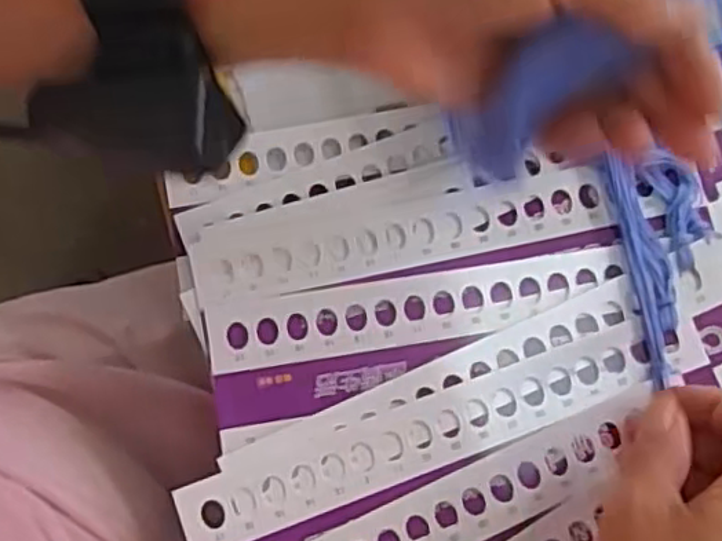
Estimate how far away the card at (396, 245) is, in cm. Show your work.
Endpoints: (192, 276), (600, 180)
Real size ~ 19.4 cm
Apparent size = sqrt((600 - 192)**2 + (276 - 180)**2) = 419 px
Focal length ~ 810 px
Distance = focal length * real size / apparent size = 810 * 19.4 / 419 = 37.5 cm
